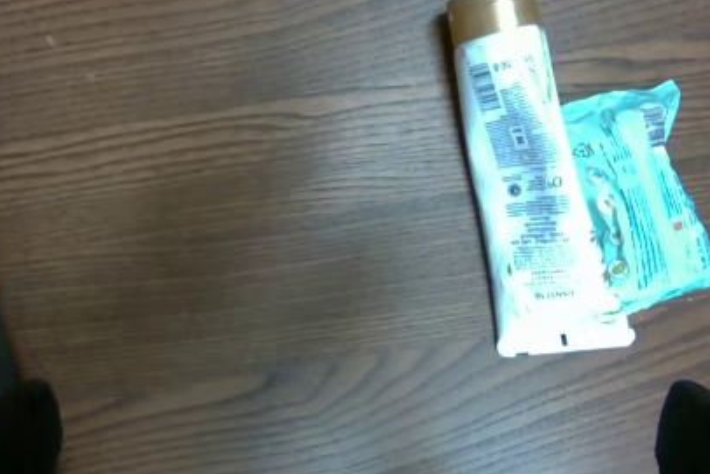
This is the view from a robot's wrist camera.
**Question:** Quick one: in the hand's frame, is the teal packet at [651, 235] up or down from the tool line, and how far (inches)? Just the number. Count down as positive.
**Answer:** 3.1

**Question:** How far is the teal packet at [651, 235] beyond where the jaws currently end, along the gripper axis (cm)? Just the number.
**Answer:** 21.0

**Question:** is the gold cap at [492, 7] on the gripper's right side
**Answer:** yep

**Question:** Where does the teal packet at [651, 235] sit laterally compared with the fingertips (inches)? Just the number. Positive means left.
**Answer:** -6.7

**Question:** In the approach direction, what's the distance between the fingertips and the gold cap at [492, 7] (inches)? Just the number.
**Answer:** 9.4

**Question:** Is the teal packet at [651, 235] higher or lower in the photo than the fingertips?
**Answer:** higher

